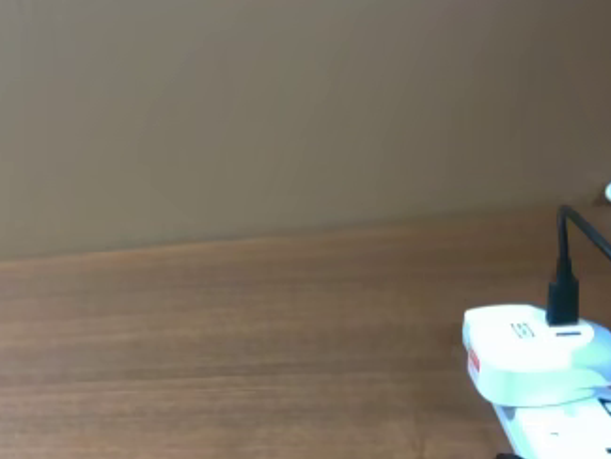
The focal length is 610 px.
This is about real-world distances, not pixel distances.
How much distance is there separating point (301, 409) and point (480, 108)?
356mm

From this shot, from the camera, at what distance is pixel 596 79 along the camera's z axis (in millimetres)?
609

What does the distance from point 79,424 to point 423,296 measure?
0.28 meters

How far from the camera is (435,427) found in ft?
1.20

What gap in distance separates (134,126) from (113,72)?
55mm

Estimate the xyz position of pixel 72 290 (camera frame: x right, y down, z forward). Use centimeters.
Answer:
(-22.1, 5.8, 55.0)

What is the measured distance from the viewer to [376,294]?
0.51 meters

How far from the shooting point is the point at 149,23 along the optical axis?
54.8 centimetres

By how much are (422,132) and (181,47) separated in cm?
24.0

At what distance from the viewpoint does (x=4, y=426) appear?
0.38 meters

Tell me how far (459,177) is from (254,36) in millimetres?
241

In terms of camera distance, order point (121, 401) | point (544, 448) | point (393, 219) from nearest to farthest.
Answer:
point (544, 448) < point (121, 401) < point (393, 219)

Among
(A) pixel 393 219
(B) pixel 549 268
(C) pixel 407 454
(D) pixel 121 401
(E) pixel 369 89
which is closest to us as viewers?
(C) pixel 407 454

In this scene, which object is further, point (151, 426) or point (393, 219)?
point (393, 219)

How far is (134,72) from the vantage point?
56.3 cm

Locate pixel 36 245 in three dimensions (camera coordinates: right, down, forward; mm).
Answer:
(-291, 16, 623)

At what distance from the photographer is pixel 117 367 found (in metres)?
0.43

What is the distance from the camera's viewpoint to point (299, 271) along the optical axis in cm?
55.4

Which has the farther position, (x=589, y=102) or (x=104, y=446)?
(x=589, y=102)

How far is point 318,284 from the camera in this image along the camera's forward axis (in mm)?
530

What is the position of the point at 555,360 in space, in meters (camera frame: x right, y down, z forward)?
(0.124, 0.067, 0.333)

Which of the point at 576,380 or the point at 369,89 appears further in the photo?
the point at 369,89

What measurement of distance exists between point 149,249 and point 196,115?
0.15 meters
